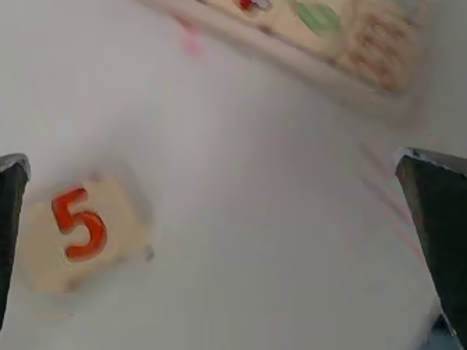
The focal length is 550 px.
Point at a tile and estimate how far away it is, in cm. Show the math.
Position in the image: (74, 235)
Endpoints: (56, 195), (94, 274)
Size in the image = √((94 - 56)² + (274 - 195)²) = 88 px
Actual size ≈ 2.7 cm
Depth = focal length · actual size / size in the image = 550 · 2.7 / 88 = 16.9 cm
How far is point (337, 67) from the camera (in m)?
0.212
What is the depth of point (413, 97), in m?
0.213
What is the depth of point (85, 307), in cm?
16.0
